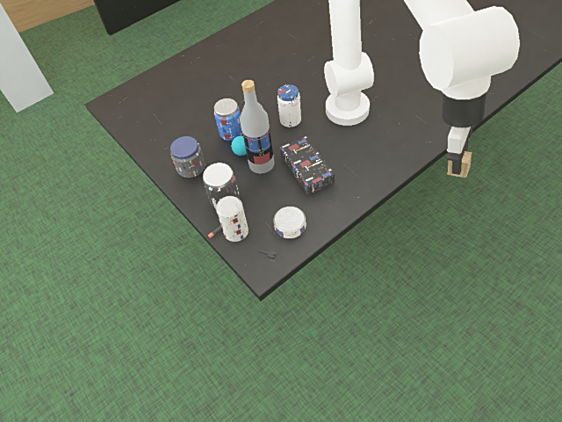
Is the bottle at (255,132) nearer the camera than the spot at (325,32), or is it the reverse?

the bottle at (255,132)

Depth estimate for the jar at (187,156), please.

1.37 m

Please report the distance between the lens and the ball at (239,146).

1.43 m

